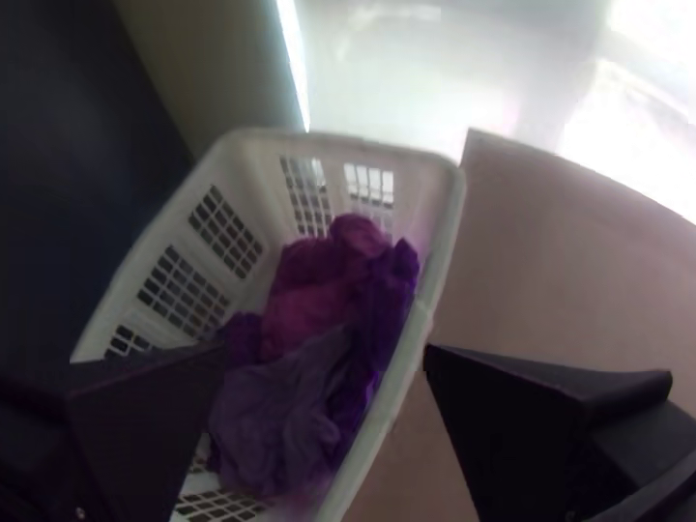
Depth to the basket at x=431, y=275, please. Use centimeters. 33.7 centimetres
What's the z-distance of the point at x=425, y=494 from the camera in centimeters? 23.9 centimetres
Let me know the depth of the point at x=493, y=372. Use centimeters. 6.9 centimetres
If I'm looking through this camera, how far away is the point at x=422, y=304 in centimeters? 32.3 centimetres
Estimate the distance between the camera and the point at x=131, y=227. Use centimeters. 90.1 centimetres
